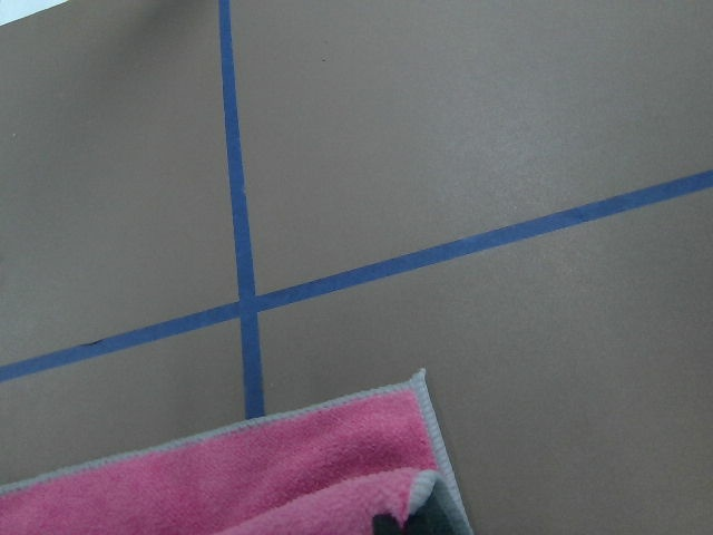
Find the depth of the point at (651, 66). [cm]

Estimated at 30.9 centimetres.

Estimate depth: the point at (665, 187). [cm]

I'd say 26.8 centimetres.

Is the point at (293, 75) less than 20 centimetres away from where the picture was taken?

No.

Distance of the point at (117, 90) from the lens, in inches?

About 16.4 inches from the camera.

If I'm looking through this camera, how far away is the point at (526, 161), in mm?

I'd estimate 295 millimetres.

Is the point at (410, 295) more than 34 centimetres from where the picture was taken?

No.

